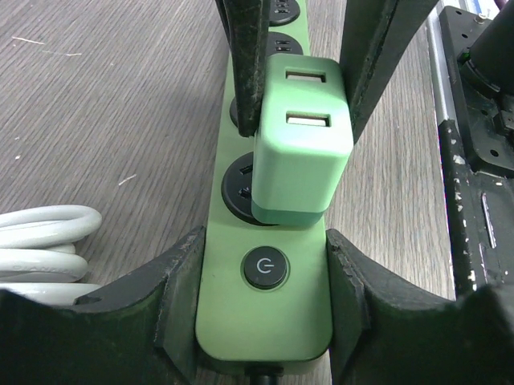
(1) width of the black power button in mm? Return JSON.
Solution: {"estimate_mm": 15}
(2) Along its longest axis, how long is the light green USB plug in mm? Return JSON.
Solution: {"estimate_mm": 58}
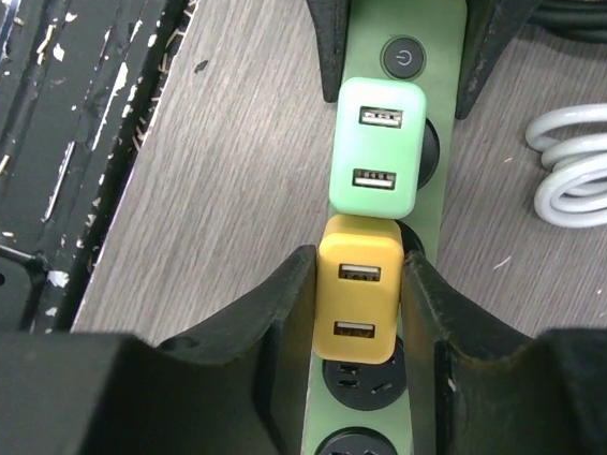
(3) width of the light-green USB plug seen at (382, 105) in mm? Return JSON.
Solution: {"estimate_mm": 25}
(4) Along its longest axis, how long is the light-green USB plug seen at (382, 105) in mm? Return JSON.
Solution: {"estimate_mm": 39}
